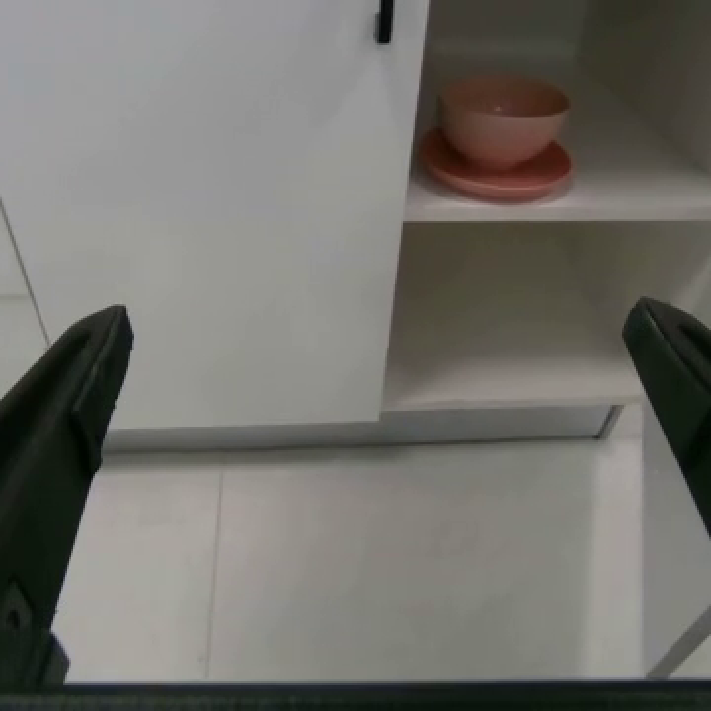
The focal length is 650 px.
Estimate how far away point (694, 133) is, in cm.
77.3
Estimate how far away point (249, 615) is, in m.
0.77
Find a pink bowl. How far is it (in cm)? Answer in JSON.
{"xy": [508, 97], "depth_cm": 76.7}
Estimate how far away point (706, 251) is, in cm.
76.1
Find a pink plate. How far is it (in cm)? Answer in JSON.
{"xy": [522, 184], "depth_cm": 69.3}
